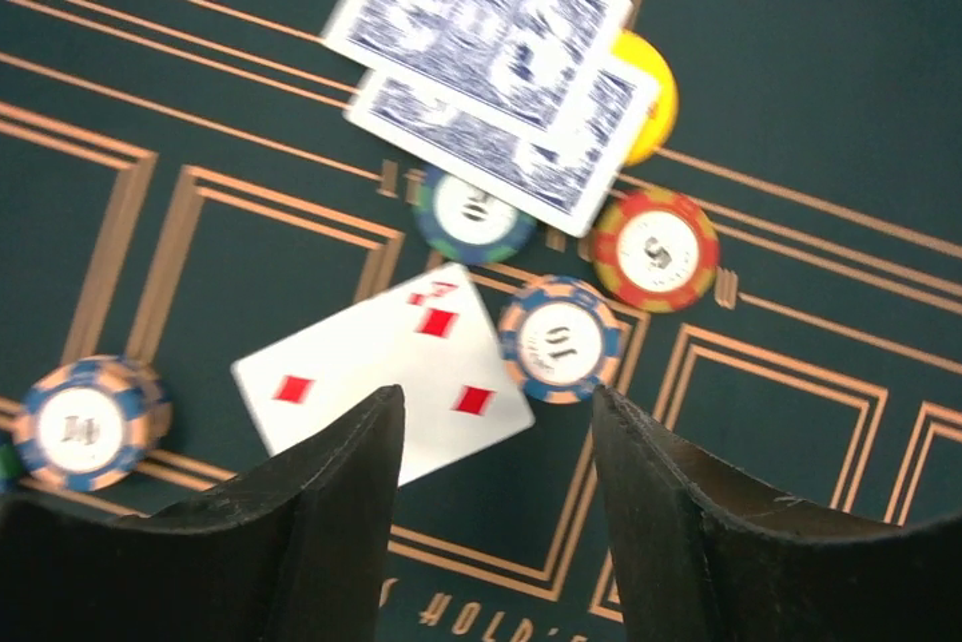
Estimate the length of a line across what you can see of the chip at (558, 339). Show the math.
Real size ≈ 3.9 cm
Opposite edges: (510, 371), (609, 308)
Apparent size = √((609 − 510)² + (371 − 308)²) = 117 px
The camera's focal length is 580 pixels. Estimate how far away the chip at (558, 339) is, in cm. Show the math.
Distance from the camera = focal length × real size ÷ apparent size = 580 × 3.9 ÷ 117 = 19.3 cm
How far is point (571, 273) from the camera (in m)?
0.204
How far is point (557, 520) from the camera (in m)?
0.205
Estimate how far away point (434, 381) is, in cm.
20.4
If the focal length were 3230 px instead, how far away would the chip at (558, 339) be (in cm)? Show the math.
Distance from the camera = focal length × real size ÷ apparent size = 3230 × 3.9 ÷ 117 = 107.7 cm
